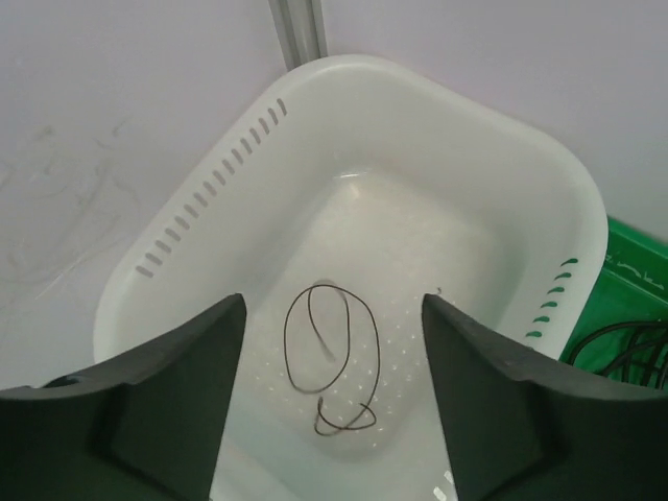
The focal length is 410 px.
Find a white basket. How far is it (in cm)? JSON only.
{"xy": [362, 177], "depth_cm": 47.5}
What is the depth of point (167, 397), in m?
0.083
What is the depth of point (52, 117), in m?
0.225
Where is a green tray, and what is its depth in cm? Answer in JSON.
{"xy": [631, 286], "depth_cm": 40.2}
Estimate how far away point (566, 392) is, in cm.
6.0
